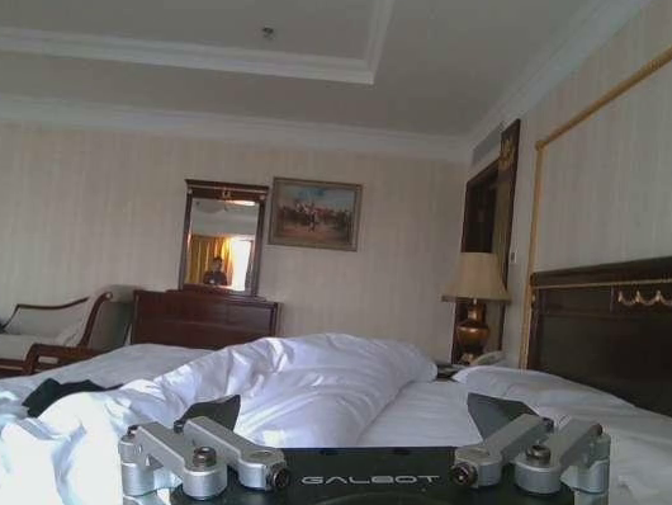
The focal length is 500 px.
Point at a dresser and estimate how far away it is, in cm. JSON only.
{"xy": [178, 317], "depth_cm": 400.4}
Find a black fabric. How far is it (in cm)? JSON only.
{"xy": [51, 390], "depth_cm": 117.8}
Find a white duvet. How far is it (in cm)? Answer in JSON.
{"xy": [19, 492], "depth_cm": 64.6}
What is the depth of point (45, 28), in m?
3.400
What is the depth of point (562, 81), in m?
2.769
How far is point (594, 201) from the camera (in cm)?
230.4
